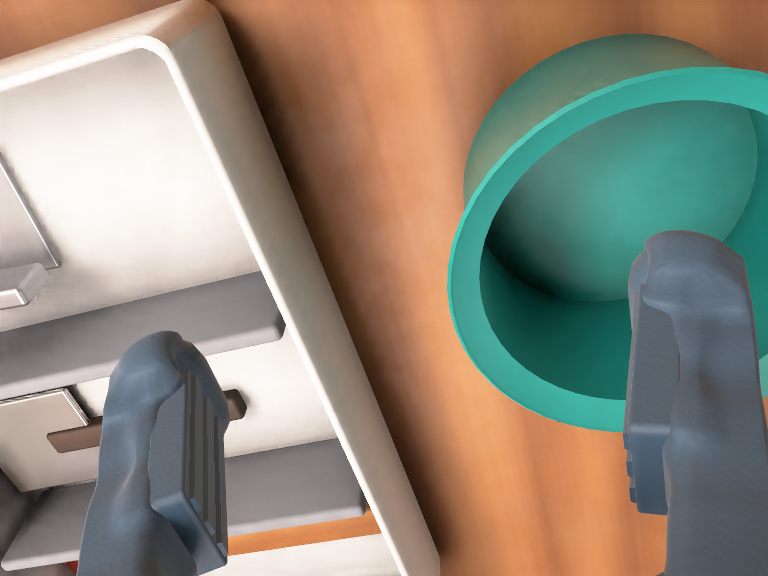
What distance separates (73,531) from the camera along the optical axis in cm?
29.9

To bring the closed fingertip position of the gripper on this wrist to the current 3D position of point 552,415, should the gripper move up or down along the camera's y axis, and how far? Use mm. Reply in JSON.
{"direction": "down", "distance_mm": 31}

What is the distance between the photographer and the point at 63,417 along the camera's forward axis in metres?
0.294

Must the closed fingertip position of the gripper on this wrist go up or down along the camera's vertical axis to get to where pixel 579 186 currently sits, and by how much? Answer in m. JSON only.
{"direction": "up", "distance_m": 0.042}

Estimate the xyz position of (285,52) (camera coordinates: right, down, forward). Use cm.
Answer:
(-3.1, -7.3, 21.5)

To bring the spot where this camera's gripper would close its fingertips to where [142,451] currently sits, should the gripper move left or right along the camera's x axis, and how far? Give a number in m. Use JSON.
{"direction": "left", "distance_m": 0.041}

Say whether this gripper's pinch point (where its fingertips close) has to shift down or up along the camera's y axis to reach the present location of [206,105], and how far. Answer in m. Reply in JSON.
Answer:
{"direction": "up", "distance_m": 0.055}

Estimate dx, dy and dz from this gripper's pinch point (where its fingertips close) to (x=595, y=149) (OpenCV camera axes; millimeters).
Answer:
(63, -53, 102)

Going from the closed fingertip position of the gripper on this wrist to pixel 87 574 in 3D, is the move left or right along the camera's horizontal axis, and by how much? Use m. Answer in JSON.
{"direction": "left", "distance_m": 0.042}

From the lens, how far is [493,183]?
172 mm

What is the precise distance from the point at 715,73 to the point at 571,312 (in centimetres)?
11.2

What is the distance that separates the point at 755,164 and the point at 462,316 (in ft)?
0.372

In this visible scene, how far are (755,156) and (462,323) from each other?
0.114 metres

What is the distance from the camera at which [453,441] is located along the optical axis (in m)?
0.304

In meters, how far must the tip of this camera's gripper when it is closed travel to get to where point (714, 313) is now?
0.049

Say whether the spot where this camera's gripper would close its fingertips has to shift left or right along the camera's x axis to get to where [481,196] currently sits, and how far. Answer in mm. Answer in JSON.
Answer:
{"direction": "right", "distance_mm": 19}

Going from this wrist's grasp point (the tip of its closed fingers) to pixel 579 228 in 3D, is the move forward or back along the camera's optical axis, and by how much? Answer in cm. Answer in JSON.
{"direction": "forward", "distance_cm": 11.8}

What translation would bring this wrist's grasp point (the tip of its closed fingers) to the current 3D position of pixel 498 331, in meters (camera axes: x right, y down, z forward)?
(0.029, 0.005, 0.085)

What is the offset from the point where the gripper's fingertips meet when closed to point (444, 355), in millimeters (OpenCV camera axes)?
(19, 19, 155)

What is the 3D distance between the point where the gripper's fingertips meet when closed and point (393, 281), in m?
0.138
